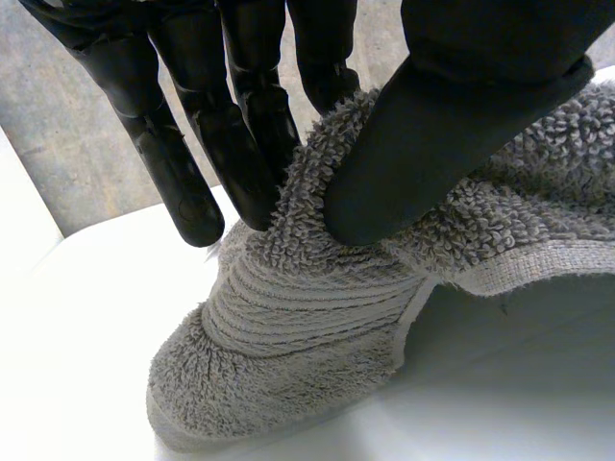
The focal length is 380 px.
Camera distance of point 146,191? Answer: Approx. 63.5 cm.
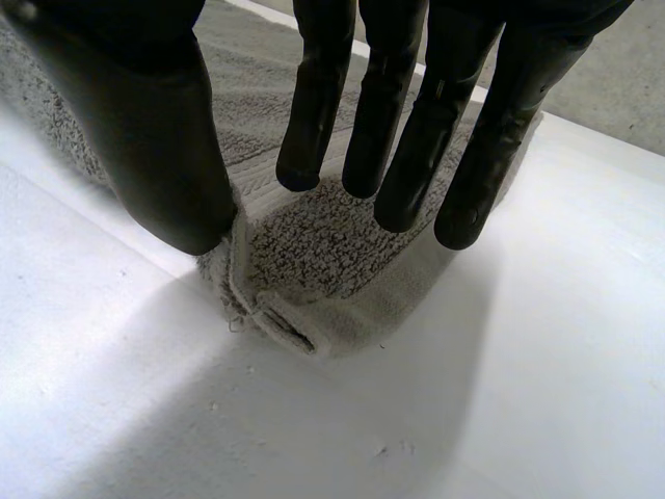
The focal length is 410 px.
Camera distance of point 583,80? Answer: Approx. 49.6 cm.
